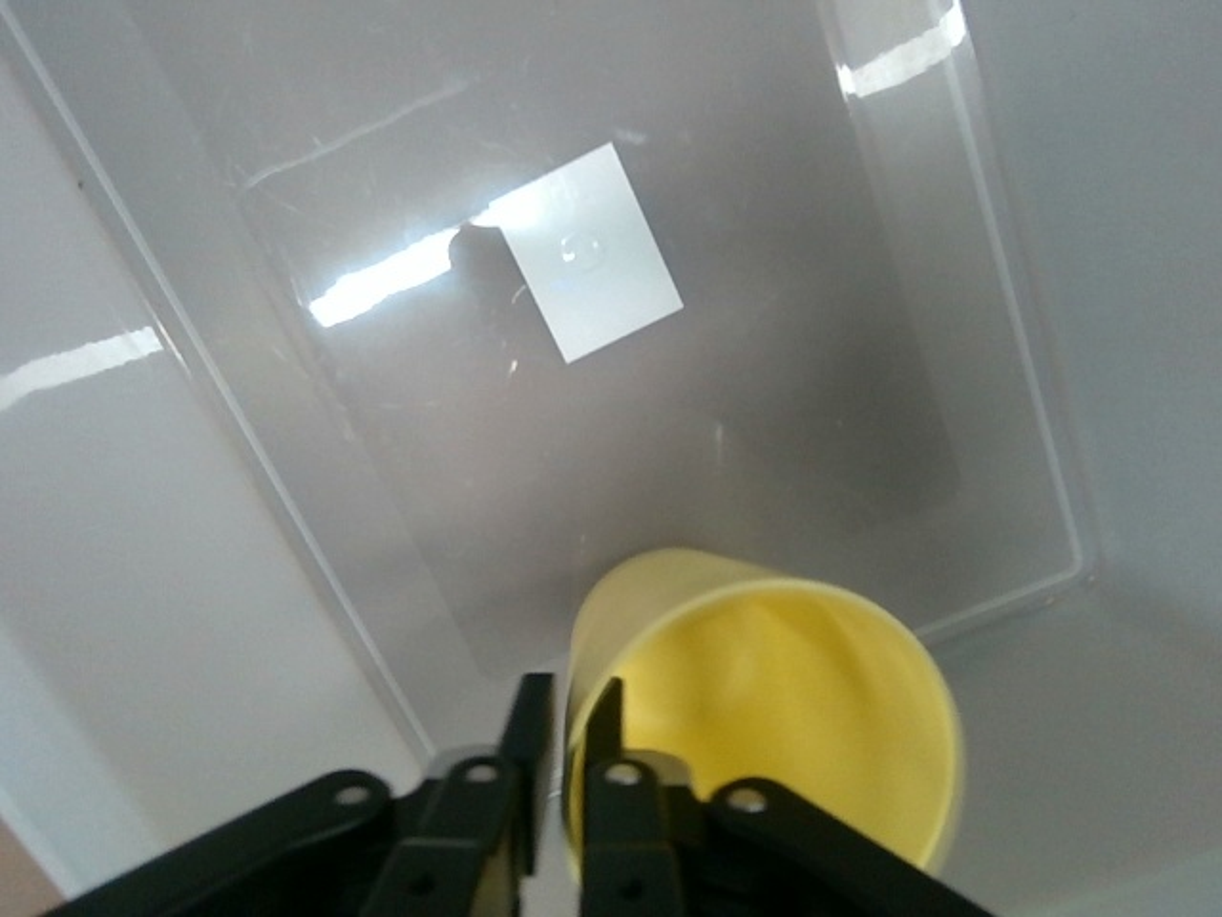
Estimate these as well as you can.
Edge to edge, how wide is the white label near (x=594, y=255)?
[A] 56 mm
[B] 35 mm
[B]
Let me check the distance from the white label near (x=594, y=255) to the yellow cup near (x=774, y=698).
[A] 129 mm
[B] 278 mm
[A]
